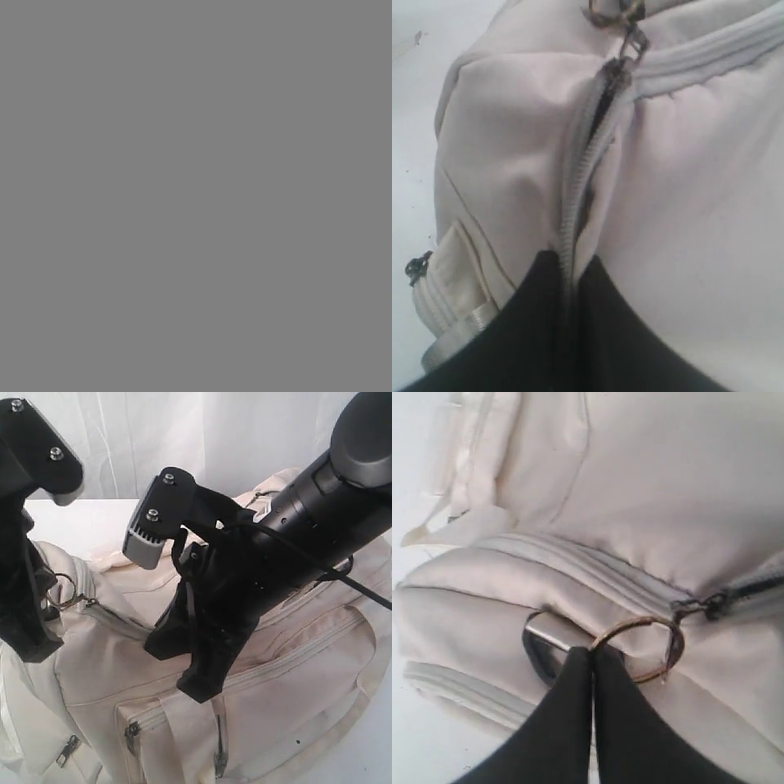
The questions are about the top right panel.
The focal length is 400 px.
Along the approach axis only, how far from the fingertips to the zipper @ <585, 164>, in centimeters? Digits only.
0.8
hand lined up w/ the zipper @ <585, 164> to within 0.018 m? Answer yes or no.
no
